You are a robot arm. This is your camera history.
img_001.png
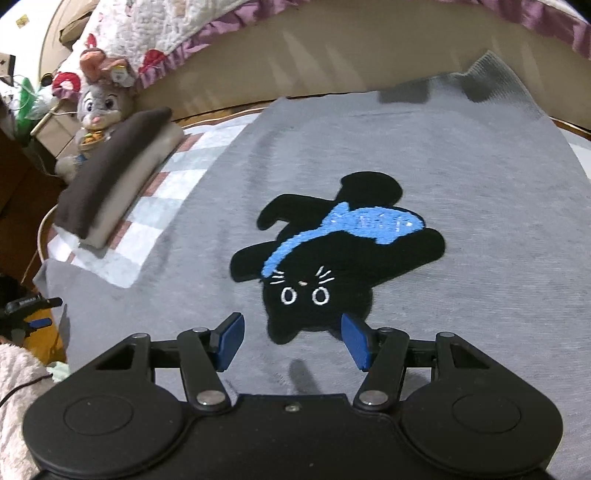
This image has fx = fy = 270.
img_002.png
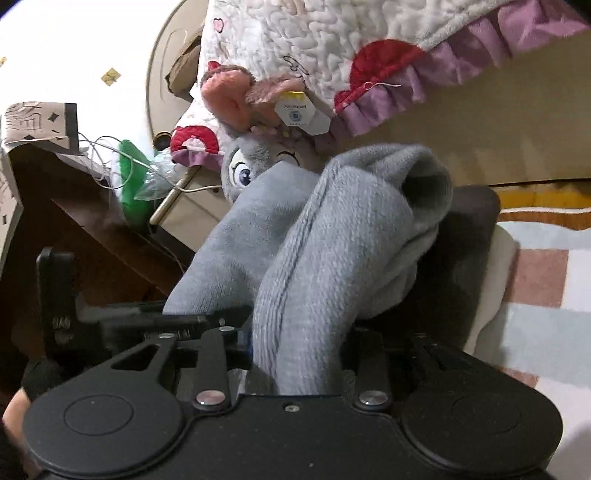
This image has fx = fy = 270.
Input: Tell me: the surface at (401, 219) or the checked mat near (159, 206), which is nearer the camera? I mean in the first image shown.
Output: The surface at (401, 219).
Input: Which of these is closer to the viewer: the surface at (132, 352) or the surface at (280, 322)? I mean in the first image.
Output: The surface at (132, 352).
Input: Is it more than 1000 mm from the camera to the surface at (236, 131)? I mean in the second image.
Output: No.
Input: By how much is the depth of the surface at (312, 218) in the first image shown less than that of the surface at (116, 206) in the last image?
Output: 338 mm.
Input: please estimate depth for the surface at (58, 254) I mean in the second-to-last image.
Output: 587 mm.
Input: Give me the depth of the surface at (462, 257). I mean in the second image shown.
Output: 166 mm.
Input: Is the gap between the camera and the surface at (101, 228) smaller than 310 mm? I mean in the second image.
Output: No.
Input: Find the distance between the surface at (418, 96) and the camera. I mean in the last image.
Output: 254 mm.
